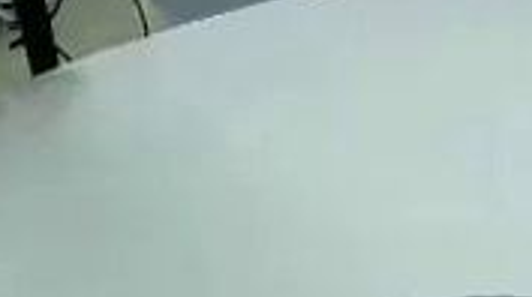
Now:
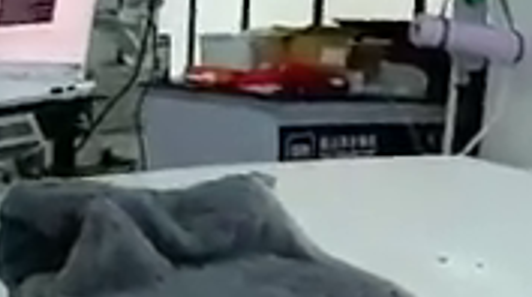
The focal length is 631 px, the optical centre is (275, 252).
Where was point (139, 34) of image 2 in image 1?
out of view
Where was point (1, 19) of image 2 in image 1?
out of view
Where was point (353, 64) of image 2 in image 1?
out of view
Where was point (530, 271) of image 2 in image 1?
out of view
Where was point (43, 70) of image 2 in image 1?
out of view
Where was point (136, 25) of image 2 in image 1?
out of view
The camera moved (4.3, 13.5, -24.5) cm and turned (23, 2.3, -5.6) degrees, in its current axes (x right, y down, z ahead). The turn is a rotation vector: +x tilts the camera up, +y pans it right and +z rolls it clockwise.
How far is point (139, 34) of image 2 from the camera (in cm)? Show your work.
Same point in image 1: out of view, so can't triangulate
Depth ≈ 431.8 cm
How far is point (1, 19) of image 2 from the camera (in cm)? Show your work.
Same point in image 1: out of view, so can't triangulate
Depth ≈ 80.6 cm
